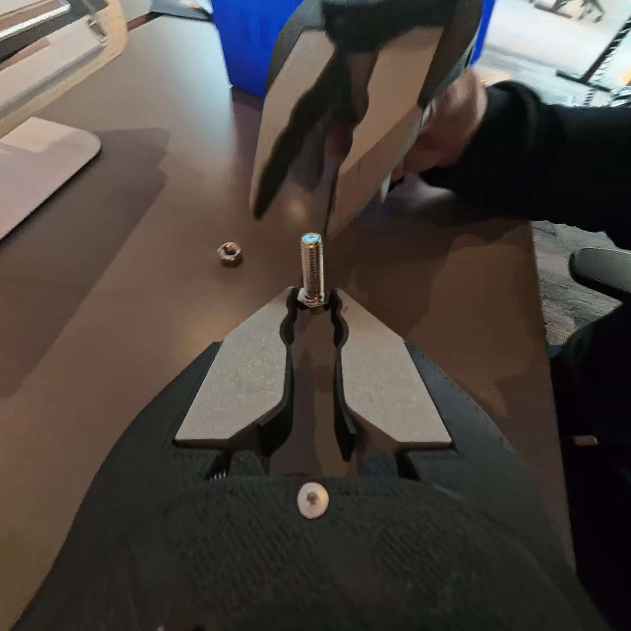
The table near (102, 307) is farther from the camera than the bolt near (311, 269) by 0.07 m.
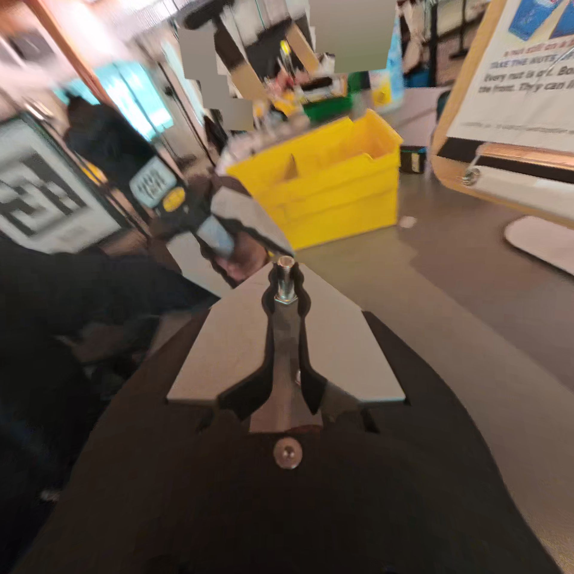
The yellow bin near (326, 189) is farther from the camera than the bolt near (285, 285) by 0.15 m.
